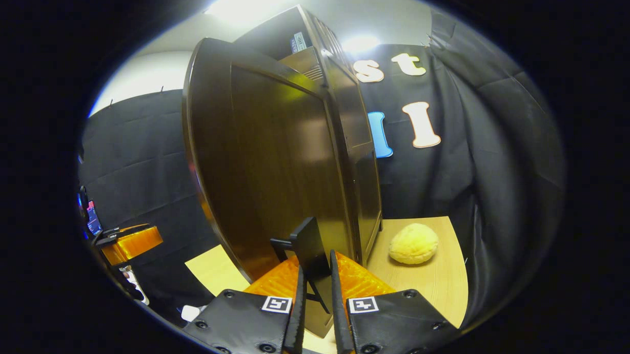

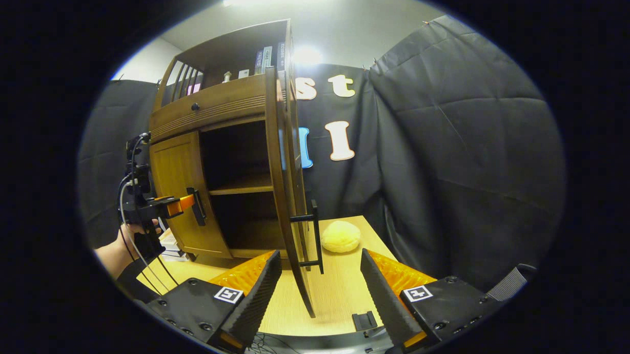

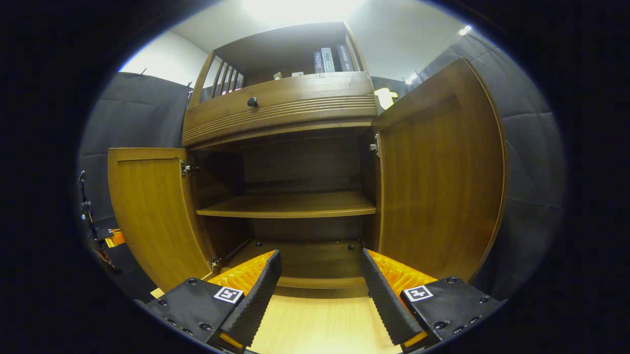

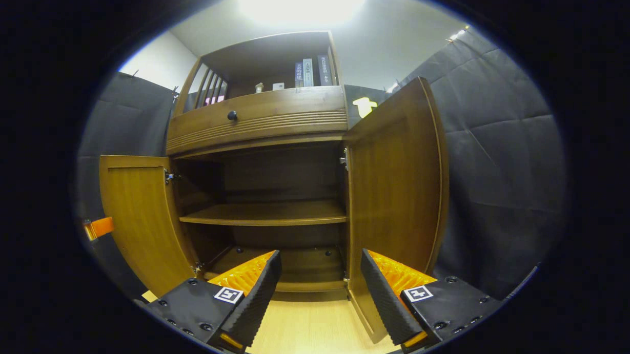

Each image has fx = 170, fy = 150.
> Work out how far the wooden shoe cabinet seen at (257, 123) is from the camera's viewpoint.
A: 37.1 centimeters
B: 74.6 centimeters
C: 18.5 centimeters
A
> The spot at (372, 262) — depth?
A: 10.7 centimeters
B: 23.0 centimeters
A
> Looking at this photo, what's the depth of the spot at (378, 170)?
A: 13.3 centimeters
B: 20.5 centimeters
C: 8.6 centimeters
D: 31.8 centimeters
B
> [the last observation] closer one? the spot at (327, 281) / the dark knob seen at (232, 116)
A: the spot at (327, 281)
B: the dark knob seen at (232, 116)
B
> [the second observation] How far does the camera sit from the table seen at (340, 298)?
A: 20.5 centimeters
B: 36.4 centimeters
B
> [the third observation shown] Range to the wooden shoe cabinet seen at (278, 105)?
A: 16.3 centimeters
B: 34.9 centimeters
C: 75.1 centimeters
B
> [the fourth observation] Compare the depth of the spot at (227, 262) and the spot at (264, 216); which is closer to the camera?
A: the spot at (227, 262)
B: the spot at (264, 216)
B
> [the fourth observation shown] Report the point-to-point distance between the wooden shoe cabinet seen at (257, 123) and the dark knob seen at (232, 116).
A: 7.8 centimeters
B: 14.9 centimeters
A
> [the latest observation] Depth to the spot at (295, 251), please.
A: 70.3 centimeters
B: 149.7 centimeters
A
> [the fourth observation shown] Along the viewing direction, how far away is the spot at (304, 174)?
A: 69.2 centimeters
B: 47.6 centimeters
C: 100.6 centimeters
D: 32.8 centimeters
A
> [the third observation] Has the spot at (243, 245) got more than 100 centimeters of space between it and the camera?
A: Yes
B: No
B
